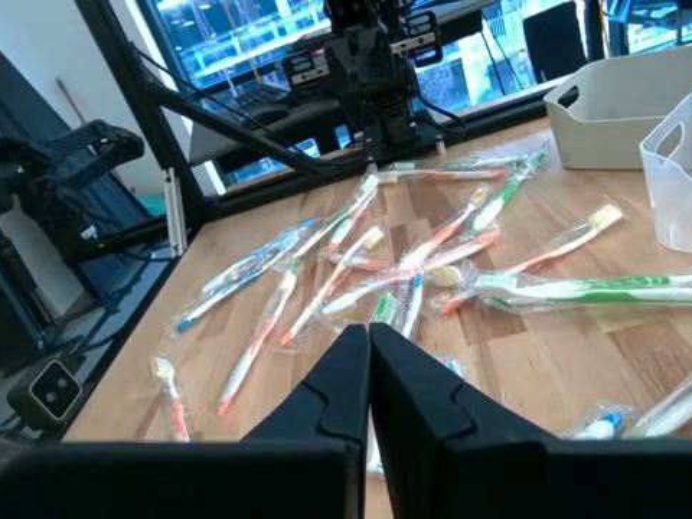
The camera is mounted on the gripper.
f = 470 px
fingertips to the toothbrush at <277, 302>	0.38 m
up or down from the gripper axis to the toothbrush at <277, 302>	down
